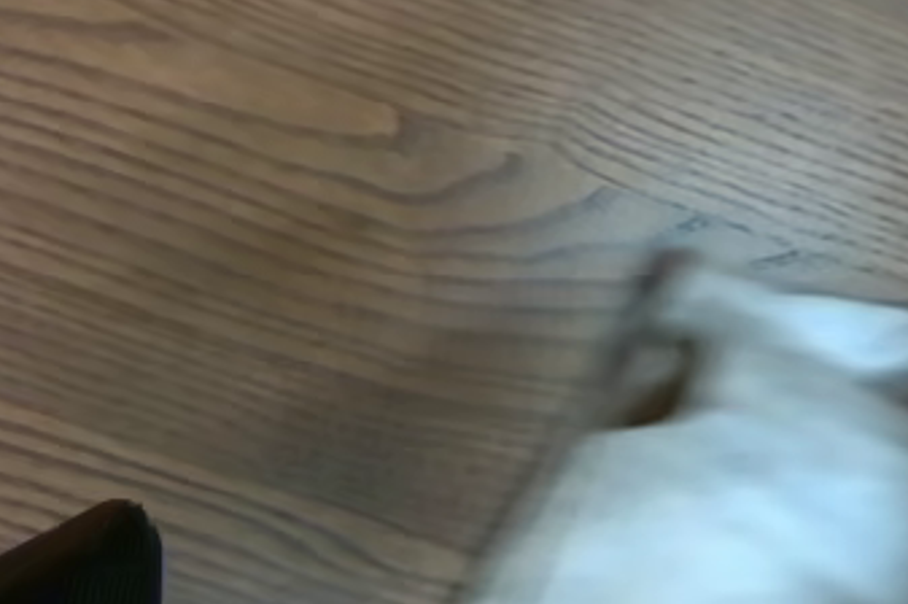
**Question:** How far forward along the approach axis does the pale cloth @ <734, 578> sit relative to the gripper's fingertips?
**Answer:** 13.5 cm

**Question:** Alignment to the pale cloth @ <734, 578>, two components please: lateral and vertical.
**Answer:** 5.0 cm to the right, then 14.8 cm down

